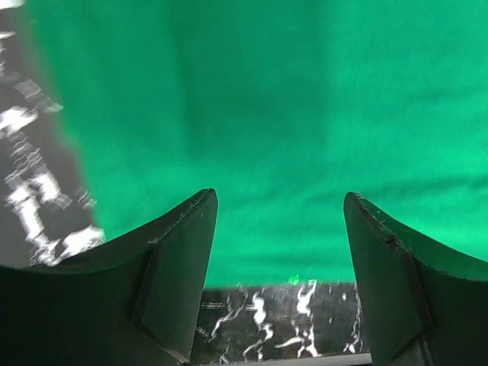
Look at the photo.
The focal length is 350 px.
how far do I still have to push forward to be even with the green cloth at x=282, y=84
47mm
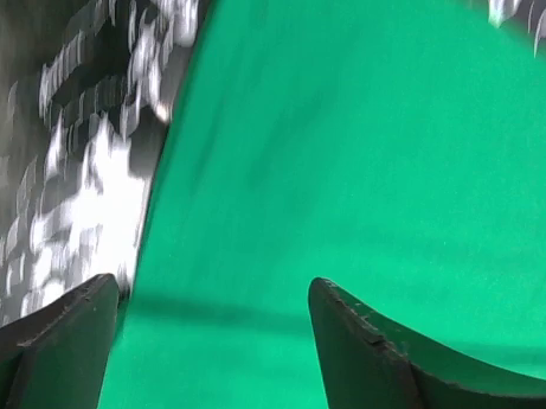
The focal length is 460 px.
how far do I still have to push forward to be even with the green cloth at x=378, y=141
107mm
